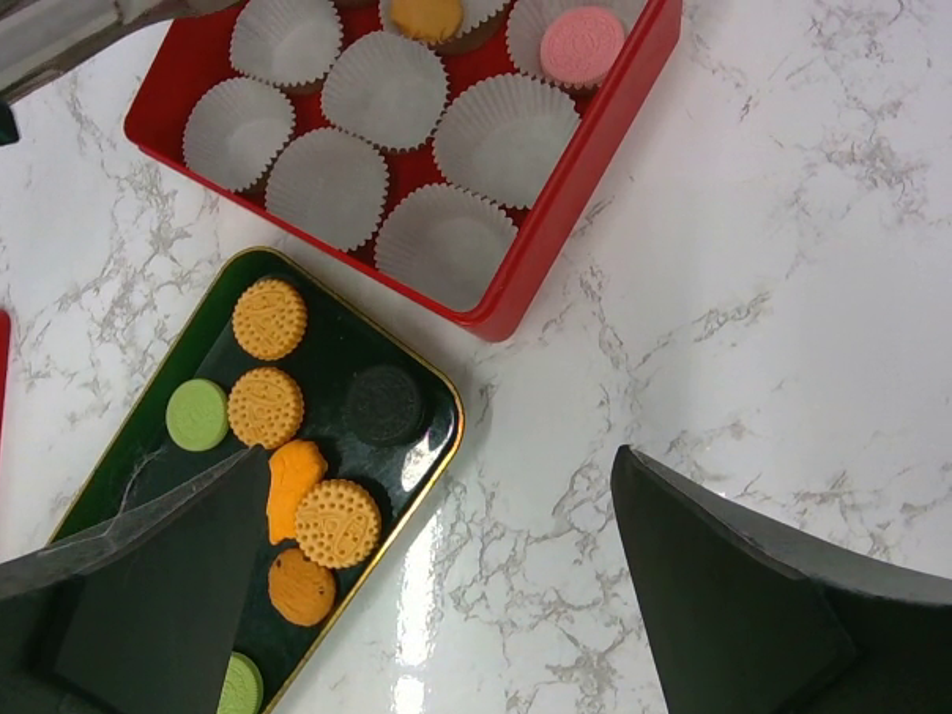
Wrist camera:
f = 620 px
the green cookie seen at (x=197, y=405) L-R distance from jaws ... Left by 14.8 cm.
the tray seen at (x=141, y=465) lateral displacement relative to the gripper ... Left by 19.3 cm.
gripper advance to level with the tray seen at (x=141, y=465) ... 13.5 cm.
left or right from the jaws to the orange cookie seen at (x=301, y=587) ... Left.
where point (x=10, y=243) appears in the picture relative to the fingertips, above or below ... Above.
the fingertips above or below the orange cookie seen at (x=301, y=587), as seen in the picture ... Above.
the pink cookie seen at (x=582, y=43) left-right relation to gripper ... Right.
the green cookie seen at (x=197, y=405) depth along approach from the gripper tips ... 15.2 cm.
